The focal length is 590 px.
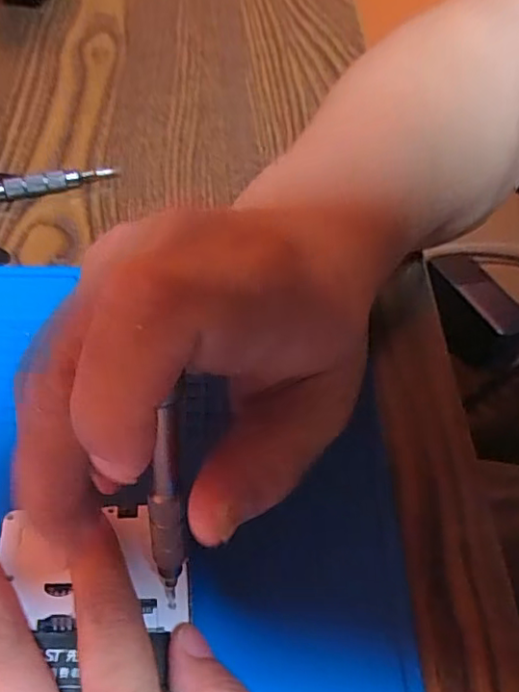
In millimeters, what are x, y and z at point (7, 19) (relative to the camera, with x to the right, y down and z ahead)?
(-187, -227, 471)

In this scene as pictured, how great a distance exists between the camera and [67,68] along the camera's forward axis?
0.426 meters

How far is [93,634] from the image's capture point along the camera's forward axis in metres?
0.158

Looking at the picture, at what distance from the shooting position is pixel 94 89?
419 mm

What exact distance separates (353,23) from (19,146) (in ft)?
0.848

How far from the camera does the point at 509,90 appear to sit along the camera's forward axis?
31.8 cm

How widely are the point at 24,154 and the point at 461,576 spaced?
330mm

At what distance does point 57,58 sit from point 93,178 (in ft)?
0.419

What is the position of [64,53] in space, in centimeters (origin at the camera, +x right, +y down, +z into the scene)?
(-13.5, -18.7, 43.6)

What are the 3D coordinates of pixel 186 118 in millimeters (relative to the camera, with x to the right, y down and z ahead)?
(-49, -131, 403)

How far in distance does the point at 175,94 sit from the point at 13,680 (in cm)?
36.8

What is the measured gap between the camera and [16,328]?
275 millimetres

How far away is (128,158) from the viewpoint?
37.1 centimetres

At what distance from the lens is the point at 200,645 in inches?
6.82

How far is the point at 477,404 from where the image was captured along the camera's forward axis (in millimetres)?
597

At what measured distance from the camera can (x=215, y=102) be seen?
0.413 meters

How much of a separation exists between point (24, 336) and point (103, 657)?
0.166 metres
